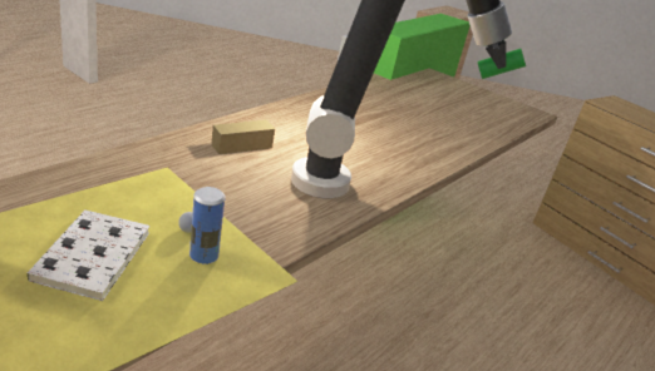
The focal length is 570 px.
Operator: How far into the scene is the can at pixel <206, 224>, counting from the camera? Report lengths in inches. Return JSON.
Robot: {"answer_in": 37.3}
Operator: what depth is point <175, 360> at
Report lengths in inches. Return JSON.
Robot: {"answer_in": 61.5}
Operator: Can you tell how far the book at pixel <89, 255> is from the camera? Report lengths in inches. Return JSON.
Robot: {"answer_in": 36.7}
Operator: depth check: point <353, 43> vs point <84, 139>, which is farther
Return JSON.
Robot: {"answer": "point <84, 139>"}
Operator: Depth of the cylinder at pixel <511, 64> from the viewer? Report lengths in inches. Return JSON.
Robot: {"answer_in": 44.6}
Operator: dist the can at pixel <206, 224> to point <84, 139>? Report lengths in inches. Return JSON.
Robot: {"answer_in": 70.8}
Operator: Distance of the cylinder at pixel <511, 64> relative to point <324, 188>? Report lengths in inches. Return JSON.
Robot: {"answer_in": 17.2}
